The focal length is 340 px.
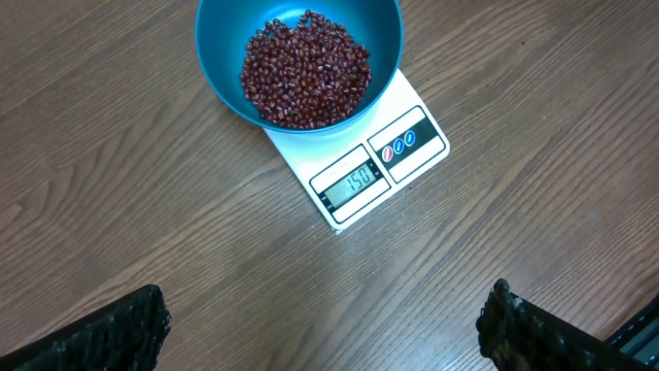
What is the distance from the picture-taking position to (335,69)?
12.23 inches

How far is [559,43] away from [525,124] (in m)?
0.108

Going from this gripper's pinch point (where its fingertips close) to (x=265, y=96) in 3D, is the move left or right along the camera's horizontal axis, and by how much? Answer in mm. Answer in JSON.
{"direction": "left", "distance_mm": 61}

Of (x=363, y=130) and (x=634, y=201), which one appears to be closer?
(x=363, y=130)

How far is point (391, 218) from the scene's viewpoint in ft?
1.186

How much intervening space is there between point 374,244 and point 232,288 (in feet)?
0.512

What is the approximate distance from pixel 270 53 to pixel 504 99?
0.864 ft

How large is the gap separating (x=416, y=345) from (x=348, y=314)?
0.259 feet

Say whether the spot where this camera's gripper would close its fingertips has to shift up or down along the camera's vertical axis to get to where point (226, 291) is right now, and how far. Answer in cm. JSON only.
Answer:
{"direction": "down", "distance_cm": 7.5}

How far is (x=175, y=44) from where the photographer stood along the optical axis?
0.370 metres

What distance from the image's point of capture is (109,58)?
1.201ft

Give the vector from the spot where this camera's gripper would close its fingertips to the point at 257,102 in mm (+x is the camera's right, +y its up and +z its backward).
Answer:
(-68, 113, -219)

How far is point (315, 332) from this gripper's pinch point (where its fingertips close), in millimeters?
279

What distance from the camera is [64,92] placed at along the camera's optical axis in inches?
14.20

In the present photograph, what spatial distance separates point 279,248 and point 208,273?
0.078 meters

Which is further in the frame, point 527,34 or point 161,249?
point 527,34

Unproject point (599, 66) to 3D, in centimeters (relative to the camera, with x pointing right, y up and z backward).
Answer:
(31.4, 14.0, -38.7)

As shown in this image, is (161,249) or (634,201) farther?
(634,201)

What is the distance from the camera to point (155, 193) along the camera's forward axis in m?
0.354

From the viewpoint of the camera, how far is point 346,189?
1.131 feet

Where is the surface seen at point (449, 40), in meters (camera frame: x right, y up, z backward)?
(0.136, 0.167, -0.382)

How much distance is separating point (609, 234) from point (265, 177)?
15.22 inches

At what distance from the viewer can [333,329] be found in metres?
0.349

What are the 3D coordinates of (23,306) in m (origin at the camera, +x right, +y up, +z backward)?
(-0.315, -0.123, -0.339)

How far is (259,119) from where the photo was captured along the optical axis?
0.310m
